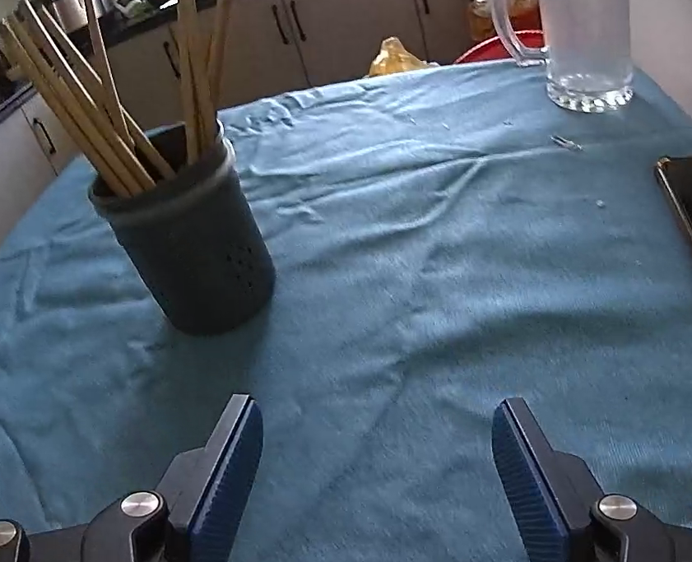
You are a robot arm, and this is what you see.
Operator: In terms of depth, which comes first from the camera: the spot at (527, 124) or the spot at (262, 137)?
Robot: the spot at (527, 124)
Operator: Is the spot at (400, 283) in excess of 20 cm from the lens? (yes/no)
Robot: yes
Operator: Checking: how far is the spot at (239, 6) from my camera right now?
Robot: 129.6 cm
Operator: which one closer to camera, the spot at (456, 242) or the spot at (619, 392)?
Robot: the spot at (619, 392)
Operator: Camera distance of the spot at (668, 319)?
Robot: 21.3 cm
